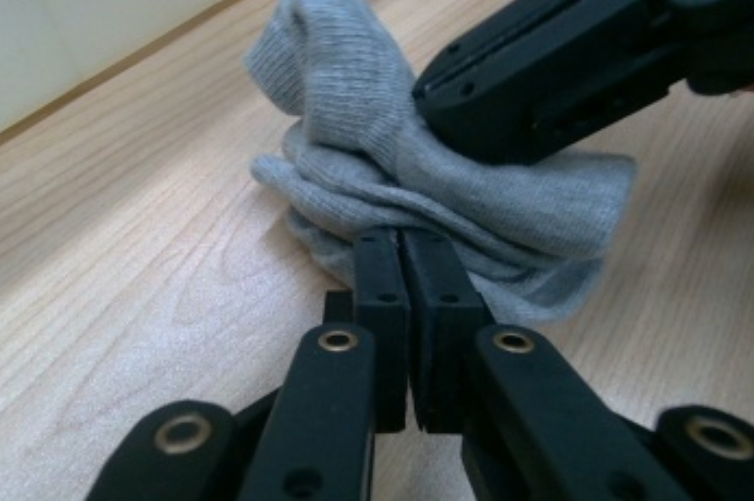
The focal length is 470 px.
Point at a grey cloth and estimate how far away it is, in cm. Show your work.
Pixel: (365, 173)
Edges: (252, 80), (592, 284)
Size in pixels = sqrt((592 - 252)^2 + (284 - 80)^2) = 397 px
Physical size ≈ 8.2 cm
Distance = focal length * physical size / size in pixels = 470 * 8.2 / 397 = 9.7 cm
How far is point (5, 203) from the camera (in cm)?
12.5
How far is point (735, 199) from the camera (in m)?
0.14
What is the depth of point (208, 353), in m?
0.11
